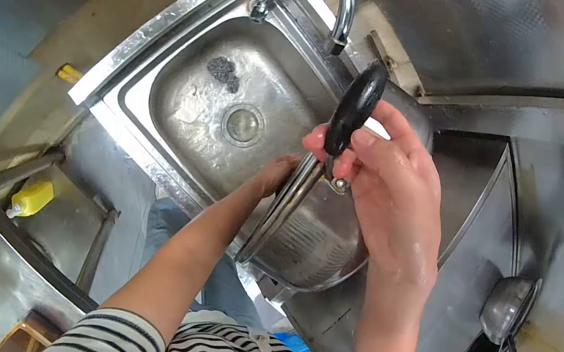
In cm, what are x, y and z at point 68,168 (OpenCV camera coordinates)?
(-88.0, -3.5, 94.5)

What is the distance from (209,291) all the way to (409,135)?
2.248 feet

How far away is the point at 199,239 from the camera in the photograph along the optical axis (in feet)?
1.11

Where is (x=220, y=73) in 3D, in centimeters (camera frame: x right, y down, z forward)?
(-13.5, -23.4, 60.8)

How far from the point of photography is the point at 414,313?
0.22 metres

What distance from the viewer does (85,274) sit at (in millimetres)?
565

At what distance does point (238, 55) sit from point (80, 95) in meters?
0.40

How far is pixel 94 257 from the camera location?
0.64 m

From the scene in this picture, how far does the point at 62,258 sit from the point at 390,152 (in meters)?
1.19

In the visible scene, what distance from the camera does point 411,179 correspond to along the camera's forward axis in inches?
6.04

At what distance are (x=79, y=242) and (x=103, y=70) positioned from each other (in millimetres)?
851

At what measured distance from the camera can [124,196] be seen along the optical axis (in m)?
1.06

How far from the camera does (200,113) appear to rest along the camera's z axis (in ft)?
2.11

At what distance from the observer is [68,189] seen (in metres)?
0.83

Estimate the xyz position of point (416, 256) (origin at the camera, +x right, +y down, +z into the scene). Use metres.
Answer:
(0.090, 0.052, 0.169)

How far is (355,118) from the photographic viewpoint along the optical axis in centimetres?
19.3
